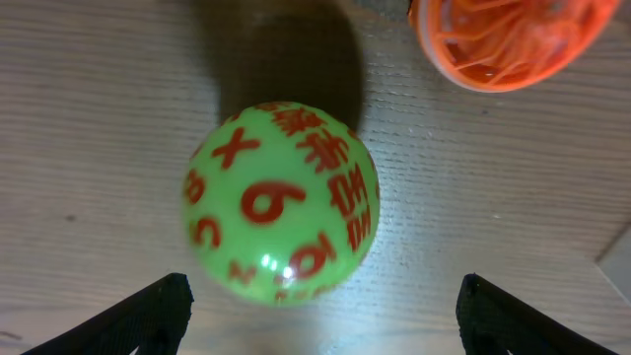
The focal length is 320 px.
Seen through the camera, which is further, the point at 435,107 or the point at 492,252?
the point at 492,252

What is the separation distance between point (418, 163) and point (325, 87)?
5.2cm

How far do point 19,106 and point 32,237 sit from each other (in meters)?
0.080

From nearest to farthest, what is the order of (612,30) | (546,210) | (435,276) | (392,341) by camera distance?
(612,30) < (546,210) < (435,276) < (392,341)

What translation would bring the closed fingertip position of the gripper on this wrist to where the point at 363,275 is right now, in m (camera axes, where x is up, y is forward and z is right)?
(-0.022, 0.086, 0.027)

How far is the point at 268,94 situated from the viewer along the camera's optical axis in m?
0.123

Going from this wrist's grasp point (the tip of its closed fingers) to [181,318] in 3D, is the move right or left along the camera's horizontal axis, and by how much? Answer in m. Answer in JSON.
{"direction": "left", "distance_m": 0.039}

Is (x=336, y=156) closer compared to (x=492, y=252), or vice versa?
(x=336, y=156)

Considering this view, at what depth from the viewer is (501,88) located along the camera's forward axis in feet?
0.315

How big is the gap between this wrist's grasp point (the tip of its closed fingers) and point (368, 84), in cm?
7.6

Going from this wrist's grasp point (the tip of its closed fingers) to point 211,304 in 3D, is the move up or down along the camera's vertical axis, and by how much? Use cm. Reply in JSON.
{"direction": "down", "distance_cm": 4.5}

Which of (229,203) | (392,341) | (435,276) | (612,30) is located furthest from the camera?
(392,341)

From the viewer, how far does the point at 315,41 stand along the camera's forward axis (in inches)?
4.40

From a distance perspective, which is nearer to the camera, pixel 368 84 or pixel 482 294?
pixel 482 294

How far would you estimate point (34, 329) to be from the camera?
0.220 m

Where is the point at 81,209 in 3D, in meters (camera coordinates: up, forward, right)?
(-0.016, 0.157, -0.117)

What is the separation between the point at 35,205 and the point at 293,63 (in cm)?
14.7

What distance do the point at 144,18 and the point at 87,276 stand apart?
15.8 cm

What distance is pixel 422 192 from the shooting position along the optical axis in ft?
0.484

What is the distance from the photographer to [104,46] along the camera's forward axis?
11.4 centimetres

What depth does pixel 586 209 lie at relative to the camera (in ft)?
0.497

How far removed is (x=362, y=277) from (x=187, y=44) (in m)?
0.144

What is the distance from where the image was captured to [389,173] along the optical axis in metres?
0.142

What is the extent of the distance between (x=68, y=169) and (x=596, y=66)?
21.9cm

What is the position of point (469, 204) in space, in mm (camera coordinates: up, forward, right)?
(-13, 151, 72)

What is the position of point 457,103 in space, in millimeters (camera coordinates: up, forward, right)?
(29, 123, 54)

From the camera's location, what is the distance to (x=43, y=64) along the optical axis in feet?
0.386
